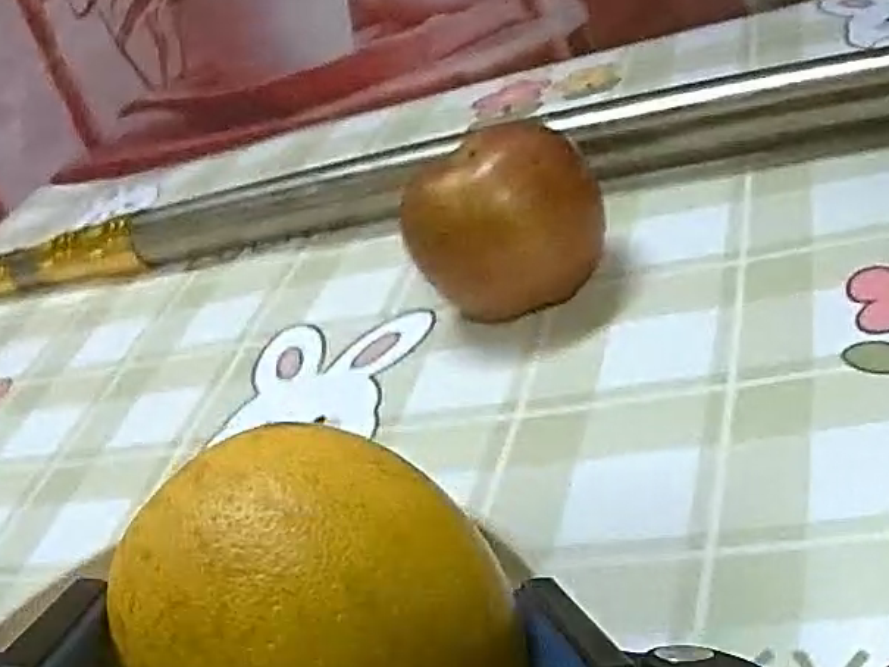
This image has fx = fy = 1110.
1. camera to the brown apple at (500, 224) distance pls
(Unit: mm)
It's roughly 338 millimeters from the lens.
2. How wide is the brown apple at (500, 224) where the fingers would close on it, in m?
Maybe 0.063 meters.
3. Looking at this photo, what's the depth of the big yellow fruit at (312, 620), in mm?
Looks like 117 millimeters.
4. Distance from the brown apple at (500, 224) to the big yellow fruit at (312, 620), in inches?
About 9.3 inches apart.
